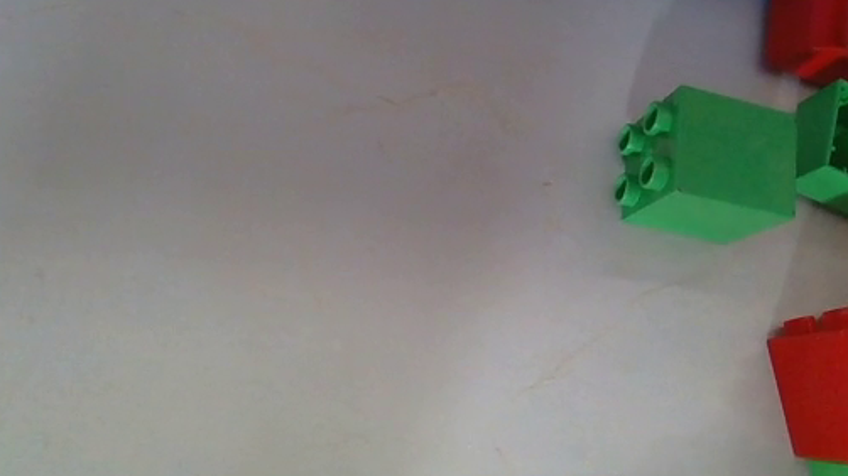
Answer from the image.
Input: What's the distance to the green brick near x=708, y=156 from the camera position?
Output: From the viewpoint of this photo, the green brick near x=708, y=156 is 7.1 inches away.
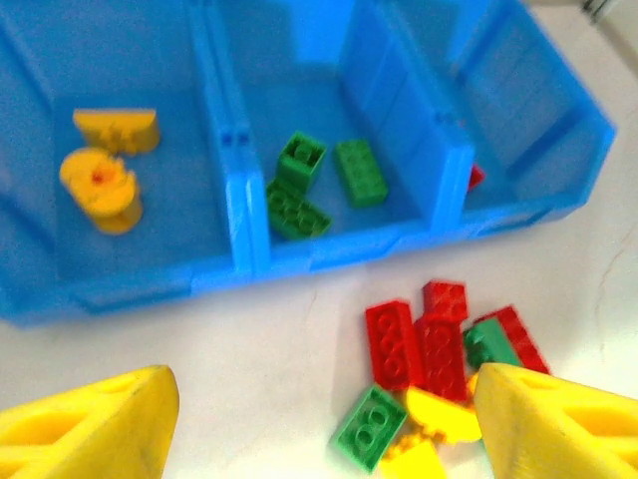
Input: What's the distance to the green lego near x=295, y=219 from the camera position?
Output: From the viewpoint of this photo, the green lego near x=295, y=219 is 12.9 inches away.
